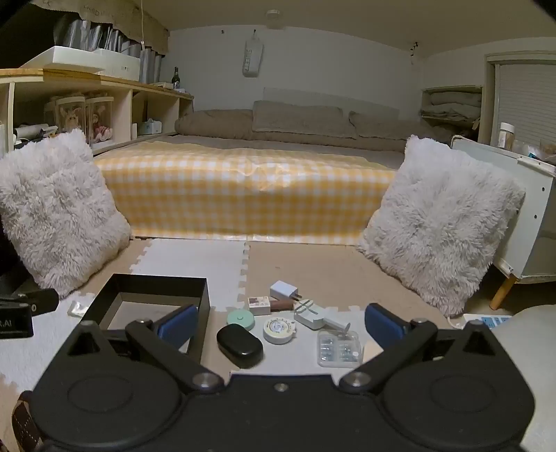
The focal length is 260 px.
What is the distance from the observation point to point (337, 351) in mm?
392

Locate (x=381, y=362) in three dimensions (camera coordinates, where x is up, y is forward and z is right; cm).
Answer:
(-3.3, 6.2, 2.7)

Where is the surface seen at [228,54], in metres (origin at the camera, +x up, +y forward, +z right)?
(1.479, 1.622, -0.440)

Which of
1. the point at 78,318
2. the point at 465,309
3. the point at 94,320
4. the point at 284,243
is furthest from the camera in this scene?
the point at 284,243

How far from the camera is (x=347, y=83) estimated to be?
1.793 meters

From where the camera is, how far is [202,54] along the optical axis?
1607 mm

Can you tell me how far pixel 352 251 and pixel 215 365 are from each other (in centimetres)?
50.3

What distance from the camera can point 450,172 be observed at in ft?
1.580

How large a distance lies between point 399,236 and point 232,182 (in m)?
0.429

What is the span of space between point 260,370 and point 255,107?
1805 mm

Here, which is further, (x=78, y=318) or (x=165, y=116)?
(x=165, y=116)

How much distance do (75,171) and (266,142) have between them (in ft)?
4.211

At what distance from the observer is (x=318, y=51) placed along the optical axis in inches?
65.08

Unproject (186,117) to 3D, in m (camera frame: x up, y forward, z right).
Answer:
(0.861, 1.564, -0.678)

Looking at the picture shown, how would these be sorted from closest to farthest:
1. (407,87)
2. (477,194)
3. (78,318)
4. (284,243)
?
1. (78,318)
2. (477,194)
3. (284,243)
4. (407,87)

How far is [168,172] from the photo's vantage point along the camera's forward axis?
61.3 cm

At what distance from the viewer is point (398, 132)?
1.706m

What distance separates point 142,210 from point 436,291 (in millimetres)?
794

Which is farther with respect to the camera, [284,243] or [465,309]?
[284,243]

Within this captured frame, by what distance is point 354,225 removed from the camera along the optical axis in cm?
73.2

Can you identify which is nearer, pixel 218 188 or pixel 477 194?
pixel 477 194

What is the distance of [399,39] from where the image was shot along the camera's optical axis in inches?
56.80

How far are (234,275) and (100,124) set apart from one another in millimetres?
928
